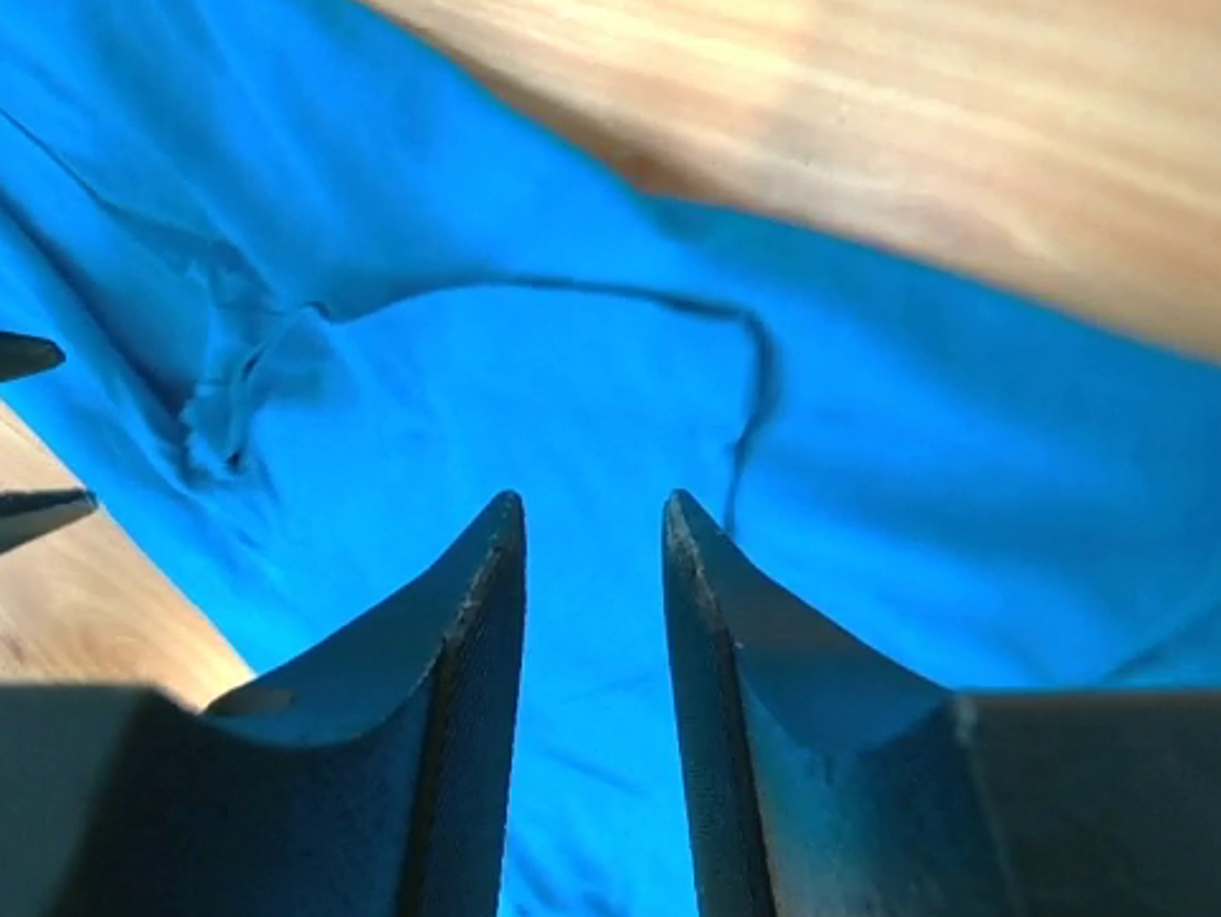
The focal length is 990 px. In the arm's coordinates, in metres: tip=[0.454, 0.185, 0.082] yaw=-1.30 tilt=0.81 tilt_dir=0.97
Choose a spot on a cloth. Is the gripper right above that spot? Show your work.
Cloth: pixel (350, 305)
Where the gripper would land: (757, 417)
Error right in the image ≈ -0.116 m
Error up in the image ≈ 0.009 m
Image right, in the arm's axes = (cos(yaw), sin(yaw)) = (cos(-1.30), sin(-1.30)) = (0.267, -0.964)
Image up, in the arm's axes = (-sin(yaw), cos(yaw)) = (0.964, 0.267)
Move = error right × image right + error up × image up = -0.116 × (0.267, -0.964) + 0.009 × (0.964, 0.267) = (-0.022, 0.114) m
New position = tip + move = (0.454, 0.185) + (-0.022, 0.114) = (0.432, 0.299) m
Length of the move = √((-0.022)² + 0.114²) = 0.116 m
Lined up (within 0.02 m)? 0.116 ≥ 0.02, so no
